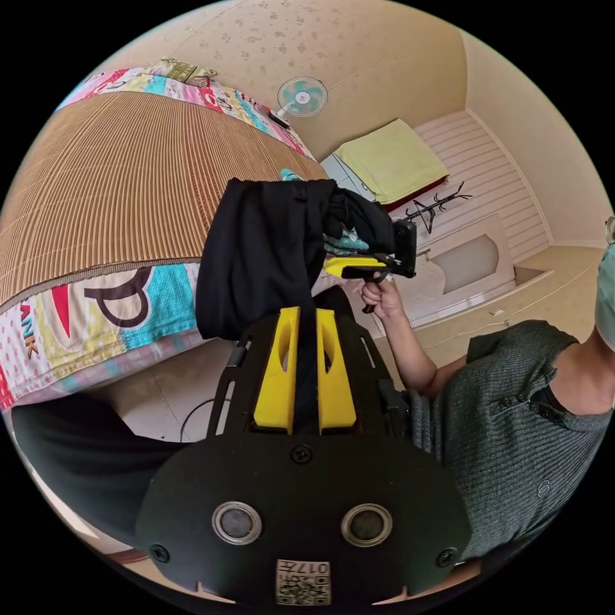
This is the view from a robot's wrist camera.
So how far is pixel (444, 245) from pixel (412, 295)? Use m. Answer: Around 0.798 m.
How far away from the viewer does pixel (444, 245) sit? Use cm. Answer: Around 180.5 cm.
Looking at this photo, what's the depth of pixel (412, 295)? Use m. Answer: Around 2.192 m.
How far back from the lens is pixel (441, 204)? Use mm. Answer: Around 1614 mm.
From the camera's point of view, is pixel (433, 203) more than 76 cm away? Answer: Yes.
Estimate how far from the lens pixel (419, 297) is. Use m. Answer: Around 2.154 m.
